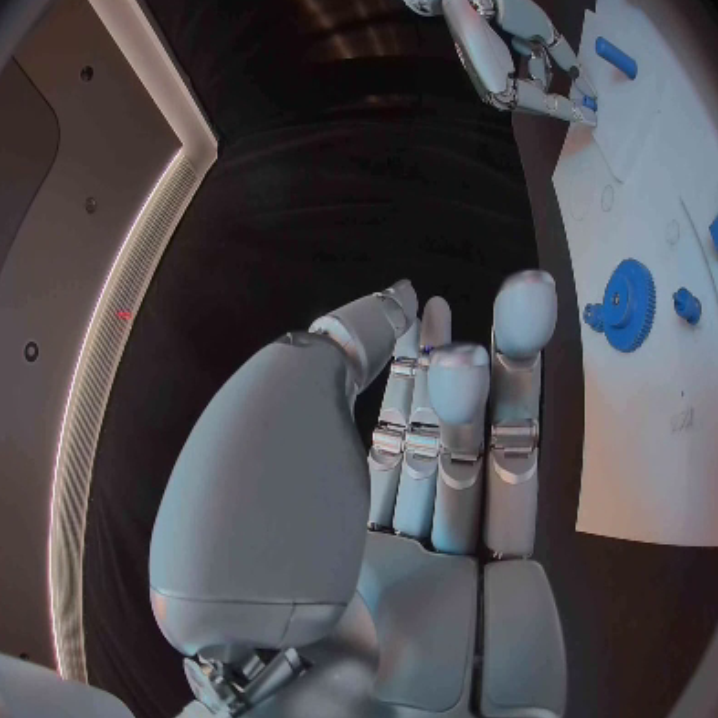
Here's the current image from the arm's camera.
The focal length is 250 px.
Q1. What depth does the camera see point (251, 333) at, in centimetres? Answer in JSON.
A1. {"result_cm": 78.3}

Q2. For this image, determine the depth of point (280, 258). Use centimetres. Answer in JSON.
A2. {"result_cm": 86.0}

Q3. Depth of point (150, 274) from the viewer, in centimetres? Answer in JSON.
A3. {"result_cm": 104.6}

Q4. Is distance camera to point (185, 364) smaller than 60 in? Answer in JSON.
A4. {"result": true}

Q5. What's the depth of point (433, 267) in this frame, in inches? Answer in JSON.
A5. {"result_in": 28.5}

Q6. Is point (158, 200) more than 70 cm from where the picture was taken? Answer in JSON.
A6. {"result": true}

